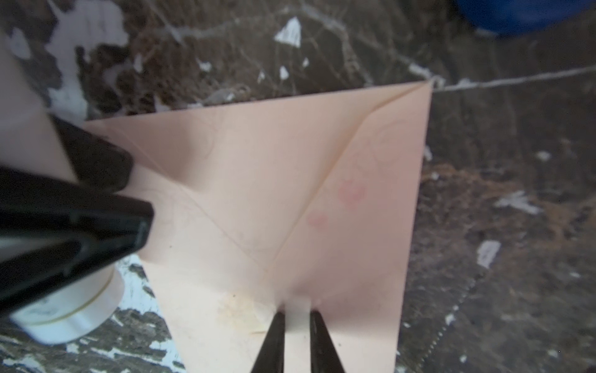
Could you estimate how far the spot at pixel (246, 64) is from the camera, in cm? Answer: 6.0 cm.
I'd like to know the distance between the spot at pixel (399, 148) and the spot at pixel (215, 227). (in cm) Answer: 7.0 cm.
As seen in the photo, which lies farther from the camera: the spot at pixel (80, 355) or the spot at pixel (245, 288)? Answer: The spot at pixel (80, 355).
The spot at pixel (431, 121) from the spot at pixel (285, 89), distance, in cm? Answer: 4.4 cm.
The spot at pixel (215, 227) is how far from the camera, in cm? Answer: 8.1 cm.
